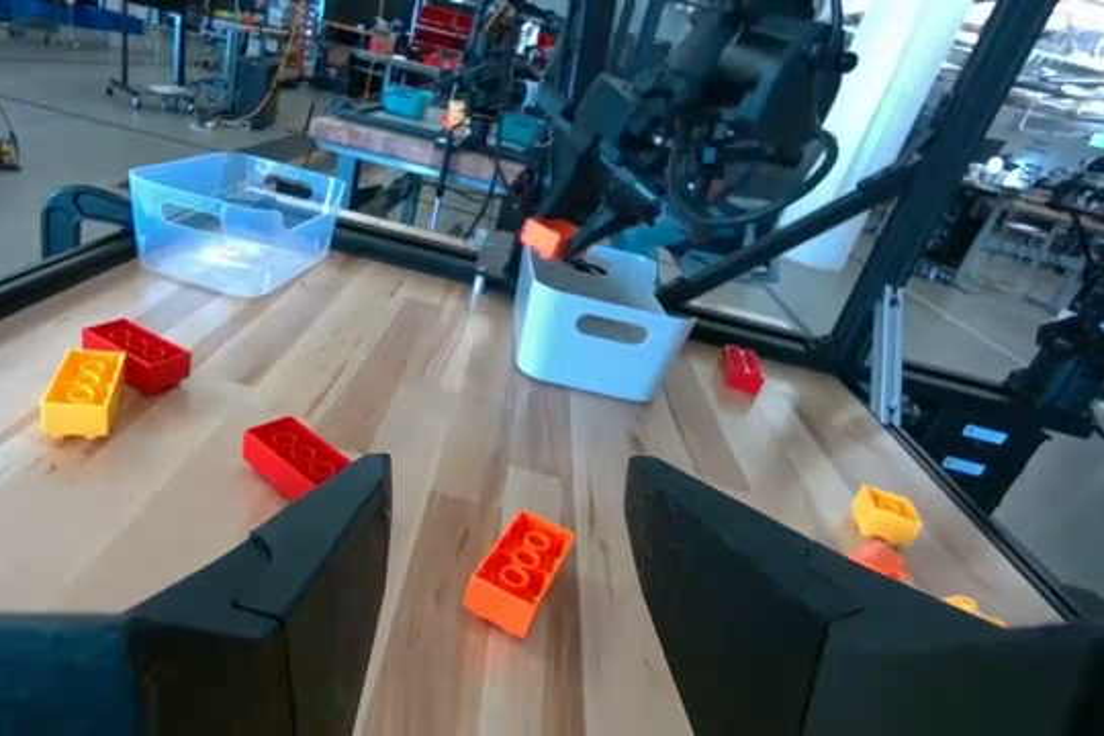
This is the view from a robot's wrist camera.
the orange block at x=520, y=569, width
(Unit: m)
approx. 0.033 meters
